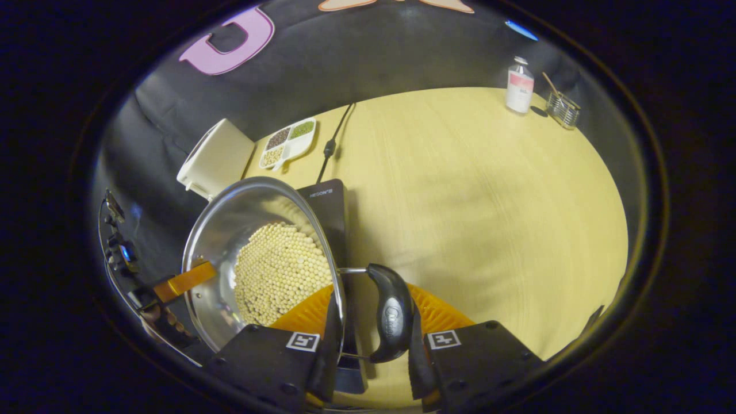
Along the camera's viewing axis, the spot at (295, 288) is 0.183 m out.
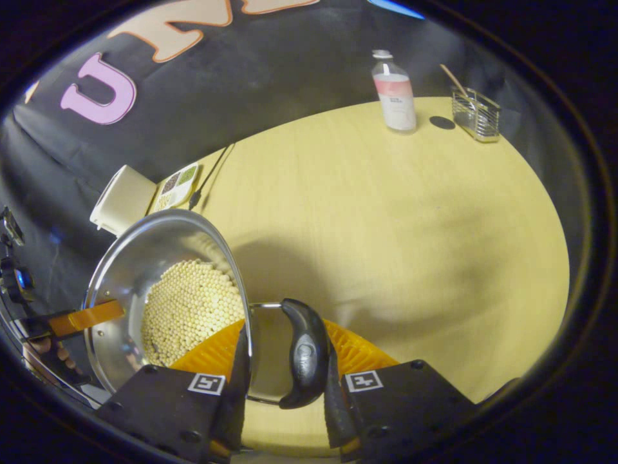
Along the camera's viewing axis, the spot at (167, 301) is 0.203 m out.
